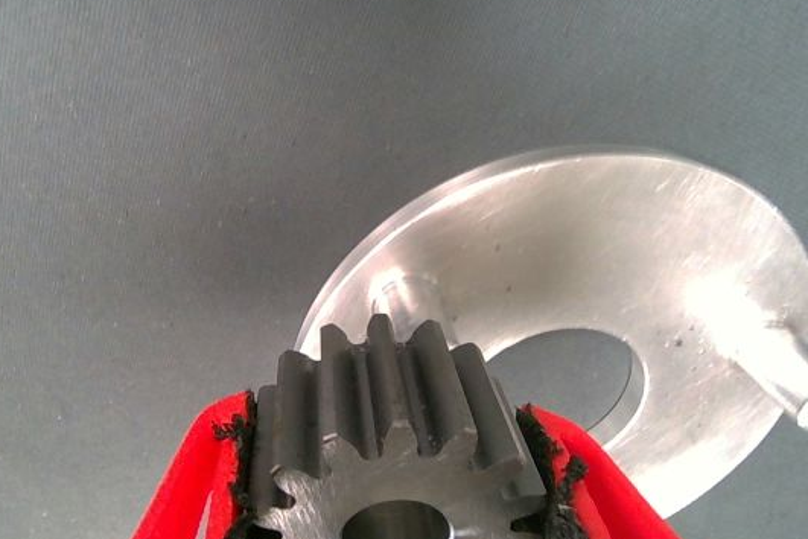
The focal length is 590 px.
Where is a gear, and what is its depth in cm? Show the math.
Location: (393, 475)
Opposite edges: (253, 465), (536, 471)
Size in the image = sqrt((536 - 253)^2 + (471 - 465)^2) = 283 px
Real size: about 3.8 cm
Distance = focal length * real size / size in the image = 590 * 3.8 / 283 = 7.9 cm
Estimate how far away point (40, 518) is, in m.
0.169
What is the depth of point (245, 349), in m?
0.145
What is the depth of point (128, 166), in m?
0.120
